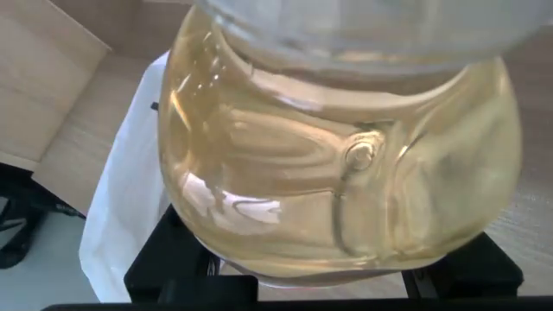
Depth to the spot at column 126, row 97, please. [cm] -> 58.6 cm
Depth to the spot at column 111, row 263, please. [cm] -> 35.4 cm
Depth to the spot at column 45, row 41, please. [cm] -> 54.9 cm
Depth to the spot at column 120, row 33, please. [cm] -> 63.8 cm
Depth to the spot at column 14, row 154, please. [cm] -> 56.6 cm
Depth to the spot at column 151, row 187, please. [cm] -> 41.3 cm
